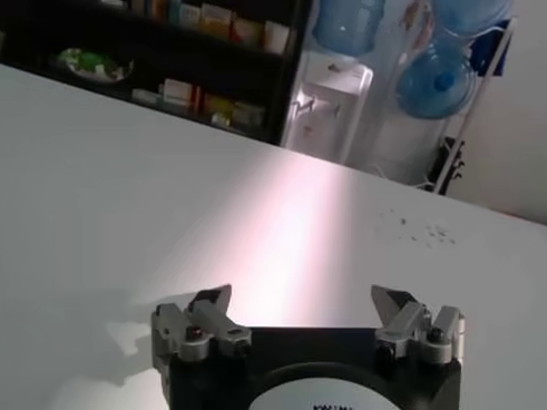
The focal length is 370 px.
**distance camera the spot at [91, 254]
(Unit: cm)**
32.0

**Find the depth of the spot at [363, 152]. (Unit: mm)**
1852

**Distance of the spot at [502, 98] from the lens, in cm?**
168.9

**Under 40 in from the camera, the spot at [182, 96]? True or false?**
False

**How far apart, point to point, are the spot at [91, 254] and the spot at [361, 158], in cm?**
168.2

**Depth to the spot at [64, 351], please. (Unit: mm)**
237

